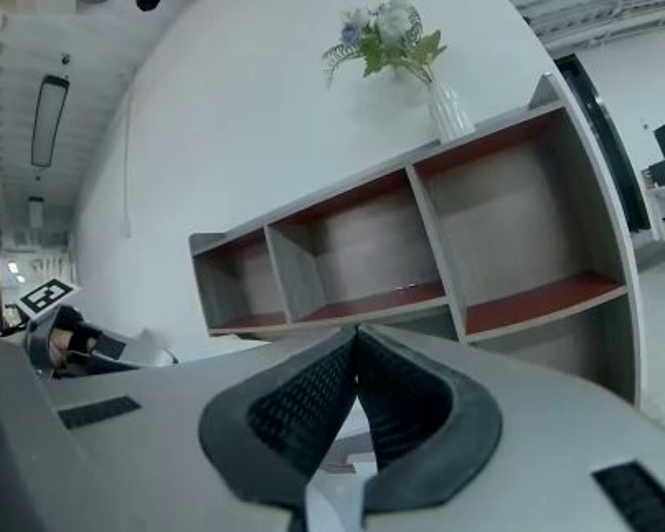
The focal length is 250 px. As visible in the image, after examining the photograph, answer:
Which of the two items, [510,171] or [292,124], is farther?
[292,124]

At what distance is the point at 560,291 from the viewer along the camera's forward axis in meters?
0.314

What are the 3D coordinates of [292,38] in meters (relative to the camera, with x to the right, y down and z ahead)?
(-0.143, -0.674, 0.559)

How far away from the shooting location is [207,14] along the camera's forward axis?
81.4cm

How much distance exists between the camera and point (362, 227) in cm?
53.5

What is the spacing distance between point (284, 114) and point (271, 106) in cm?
6.9

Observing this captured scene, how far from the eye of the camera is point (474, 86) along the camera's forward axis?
356 mm

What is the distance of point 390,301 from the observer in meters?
0.437

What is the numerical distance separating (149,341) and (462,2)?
1.964 m

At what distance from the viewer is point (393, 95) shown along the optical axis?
0.448 meters

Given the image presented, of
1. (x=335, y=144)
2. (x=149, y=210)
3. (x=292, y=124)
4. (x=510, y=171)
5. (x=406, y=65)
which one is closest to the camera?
(x=406, y=65)

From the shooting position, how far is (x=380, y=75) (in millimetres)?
453

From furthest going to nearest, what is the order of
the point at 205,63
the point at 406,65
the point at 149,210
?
the point at 149,210 > the point at 205,63 > the point at 406,65

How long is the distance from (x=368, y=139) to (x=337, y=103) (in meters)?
0.137

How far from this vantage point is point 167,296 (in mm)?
1083

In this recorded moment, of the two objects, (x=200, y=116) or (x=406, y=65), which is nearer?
(x=406, y=65)

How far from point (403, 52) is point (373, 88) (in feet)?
0.575

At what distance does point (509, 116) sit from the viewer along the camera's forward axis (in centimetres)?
32.9

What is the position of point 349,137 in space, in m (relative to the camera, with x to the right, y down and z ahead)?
(0.034, -0.293, 0.520)

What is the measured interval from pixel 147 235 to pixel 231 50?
98.0cm

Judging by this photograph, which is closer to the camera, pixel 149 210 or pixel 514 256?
pixel 514 256

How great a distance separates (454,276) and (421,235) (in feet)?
0.399

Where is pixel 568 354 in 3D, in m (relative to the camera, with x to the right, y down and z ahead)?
(0.435, 0.196, 0.359)
